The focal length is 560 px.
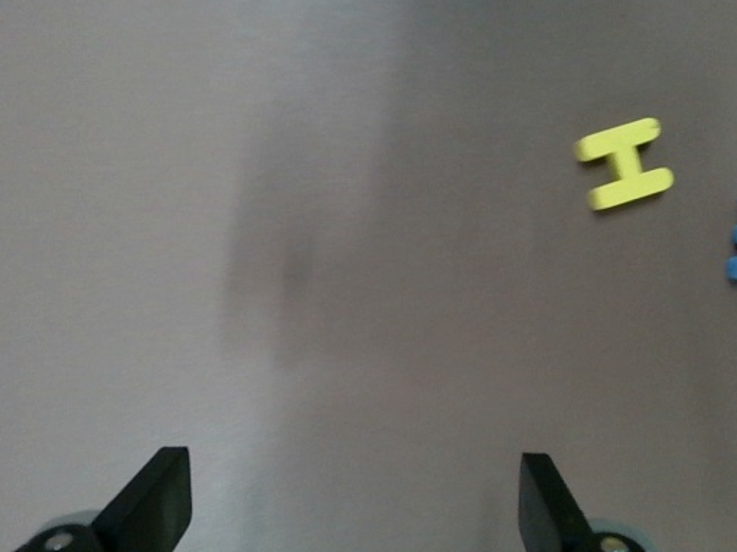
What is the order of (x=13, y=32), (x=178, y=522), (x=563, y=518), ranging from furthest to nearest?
(x=13, y=32)
(x=178, y=522)
(x=563, y=518)

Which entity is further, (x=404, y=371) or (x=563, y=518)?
(x=404, y=371)

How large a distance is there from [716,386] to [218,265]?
0.692 feet

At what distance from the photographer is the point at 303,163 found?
0.217 metres

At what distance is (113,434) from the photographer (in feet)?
0.732

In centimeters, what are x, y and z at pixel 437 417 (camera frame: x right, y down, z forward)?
(2.8, 5.7, 22.6)

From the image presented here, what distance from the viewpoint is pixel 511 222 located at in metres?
0.221

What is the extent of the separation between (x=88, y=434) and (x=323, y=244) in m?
0.119

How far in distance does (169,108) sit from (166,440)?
0.129 meters

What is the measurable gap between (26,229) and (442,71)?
0.559 feet

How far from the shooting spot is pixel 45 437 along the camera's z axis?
223mm

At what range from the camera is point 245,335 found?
0.726ft

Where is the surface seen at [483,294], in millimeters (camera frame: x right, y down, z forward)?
(46, 7, 223)

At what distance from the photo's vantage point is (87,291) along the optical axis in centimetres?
21.8

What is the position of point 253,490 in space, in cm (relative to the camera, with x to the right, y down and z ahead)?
(-4.6, 8.6, 22.6)

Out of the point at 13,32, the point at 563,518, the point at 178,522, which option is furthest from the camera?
the point at 13,32

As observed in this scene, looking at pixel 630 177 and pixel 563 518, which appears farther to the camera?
pixel 630 177

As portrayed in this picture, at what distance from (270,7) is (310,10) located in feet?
0.050

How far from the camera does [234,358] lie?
222mm

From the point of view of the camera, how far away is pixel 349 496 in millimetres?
227

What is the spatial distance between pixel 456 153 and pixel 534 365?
9.1 cm

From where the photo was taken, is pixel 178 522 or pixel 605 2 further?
pixel 605 2

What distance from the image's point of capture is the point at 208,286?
0.719 feet
